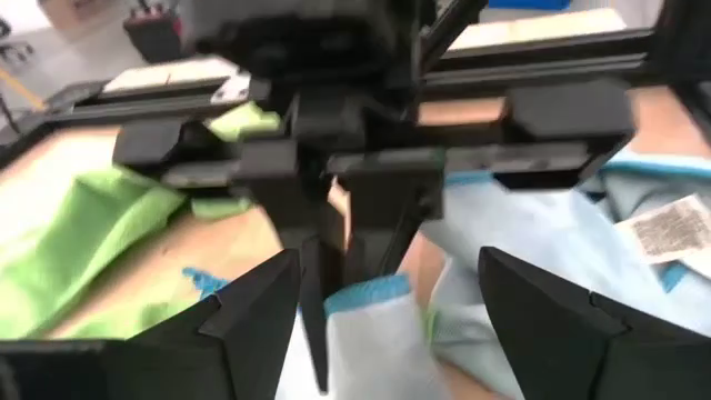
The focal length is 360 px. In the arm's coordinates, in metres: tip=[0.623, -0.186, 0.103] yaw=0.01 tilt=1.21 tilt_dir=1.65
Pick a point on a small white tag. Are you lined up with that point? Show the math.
Small white tag: pixel (670, 231)
Going straight down, the gripper lands at: (397, 297)
Offset right in the picture: about 0.127 m
Offset up in the picture: about 0.047 m
Picture right, in the arm's axes = (cos(yaw), sin(yaw)) = (cos(0.01), sin(0.01)) = (1.000, 0.010)
Picture up, in the arm's axes = (-sin(yaw), cos(yaw)) = (-0.010, 1.000)
Move = offset right * picture right + offset up * picture up = 0.127 * (1.000, 0.010) + 0.047 * (-0.010, 1.000) = (0.127, 0.048) m
Goal = tip + move = (0.623, -0.186) + (0.127, 0.048) = (0.750, -0.138) m
Length of the move = sqrt(0.127^2 + 0.048^2) = 0.136 m
Lined up (within 0.02 m)? 0.136 >= 0.02, so no
